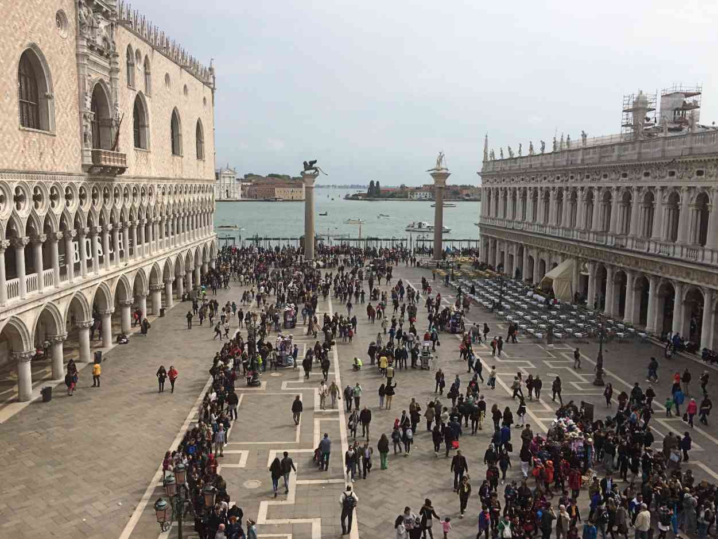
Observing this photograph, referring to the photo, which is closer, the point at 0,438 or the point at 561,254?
the point at 0,438

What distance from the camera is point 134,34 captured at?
3262cm

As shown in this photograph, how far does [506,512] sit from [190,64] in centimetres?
4128

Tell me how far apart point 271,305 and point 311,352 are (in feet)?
34.8

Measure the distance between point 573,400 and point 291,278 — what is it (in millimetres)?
28641

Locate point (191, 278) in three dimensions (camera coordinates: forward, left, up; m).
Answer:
(46.66, 12.75, -0.68)

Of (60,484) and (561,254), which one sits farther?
(561,254)

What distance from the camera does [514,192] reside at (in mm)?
54719

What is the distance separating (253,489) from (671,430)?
13.8 meters

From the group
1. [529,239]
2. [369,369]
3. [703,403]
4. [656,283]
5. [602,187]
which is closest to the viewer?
[703,403]

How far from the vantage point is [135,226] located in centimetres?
3306

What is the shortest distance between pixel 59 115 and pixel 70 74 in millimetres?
2086

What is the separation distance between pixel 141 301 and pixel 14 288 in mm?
13290

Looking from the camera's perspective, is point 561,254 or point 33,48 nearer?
point 33,48

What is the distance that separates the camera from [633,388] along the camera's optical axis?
2150 centimetres

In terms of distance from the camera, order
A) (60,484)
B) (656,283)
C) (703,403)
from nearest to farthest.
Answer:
(60,484), (703,403), (656,283)

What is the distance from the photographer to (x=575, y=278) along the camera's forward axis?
4134 centimetres

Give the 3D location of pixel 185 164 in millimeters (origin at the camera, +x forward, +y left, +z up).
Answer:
(43906, 12452, 7525)

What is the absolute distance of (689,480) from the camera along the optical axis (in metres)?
14.6

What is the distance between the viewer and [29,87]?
22.6 m

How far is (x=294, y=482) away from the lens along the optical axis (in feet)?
54.0

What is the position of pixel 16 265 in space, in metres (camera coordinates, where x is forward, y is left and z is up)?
(22.09, 12.39, 0.16)

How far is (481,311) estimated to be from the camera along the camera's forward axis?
3944cm
